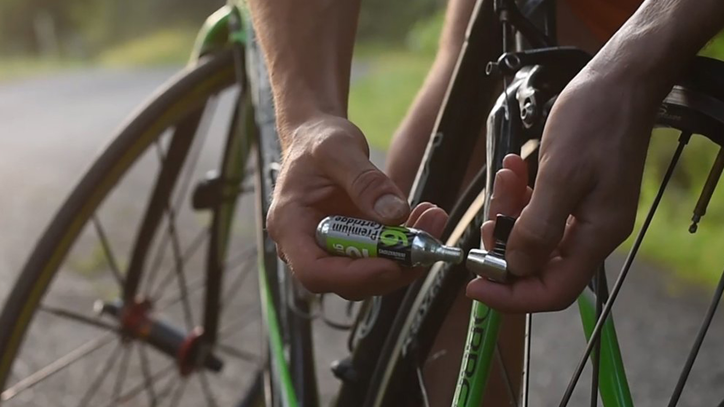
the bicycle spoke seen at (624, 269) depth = 43.2 in
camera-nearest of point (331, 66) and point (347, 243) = Point (347, 243)
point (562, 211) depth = 38.9 in
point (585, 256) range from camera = 39.5 in
